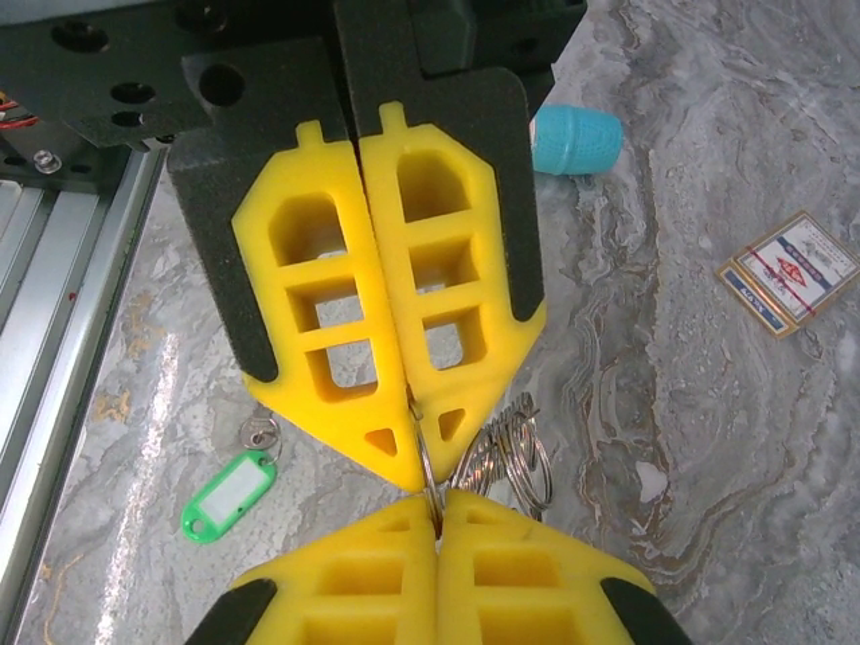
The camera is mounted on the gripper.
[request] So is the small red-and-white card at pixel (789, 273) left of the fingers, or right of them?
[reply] right
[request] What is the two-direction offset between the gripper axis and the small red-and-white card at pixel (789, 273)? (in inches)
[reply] 9.2 to the right; 1.7 down
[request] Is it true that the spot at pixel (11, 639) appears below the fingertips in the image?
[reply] yes
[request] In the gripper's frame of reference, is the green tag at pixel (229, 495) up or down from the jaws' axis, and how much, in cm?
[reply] 10.6 down
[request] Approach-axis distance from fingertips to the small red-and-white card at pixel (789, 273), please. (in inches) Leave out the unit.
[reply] 9.9
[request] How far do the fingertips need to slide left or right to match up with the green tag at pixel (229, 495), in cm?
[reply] 9.6 to the left
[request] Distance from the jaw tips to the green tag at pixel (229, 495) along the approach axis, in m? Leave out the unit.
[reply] 0.118
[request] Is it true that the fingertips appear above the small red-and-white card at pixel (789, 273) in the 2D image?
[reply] no
